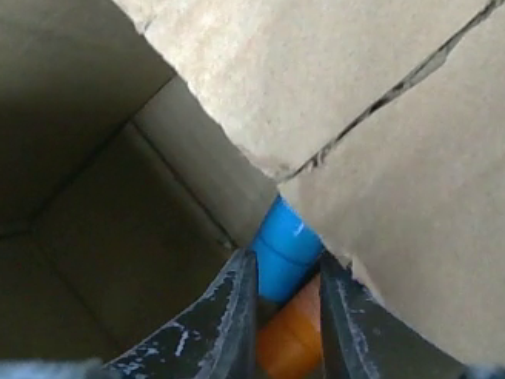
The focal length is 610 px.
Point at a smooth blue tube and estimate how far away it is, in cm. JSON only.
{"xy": [287, 247], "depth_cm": 26.3}
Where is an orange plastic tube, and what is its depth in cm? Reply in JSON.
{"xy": [287, 345], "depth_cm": 26.4}
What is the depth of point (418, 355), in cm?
8.4
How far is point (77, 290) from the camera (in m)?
0.32
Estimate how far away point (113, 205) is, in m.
0.32
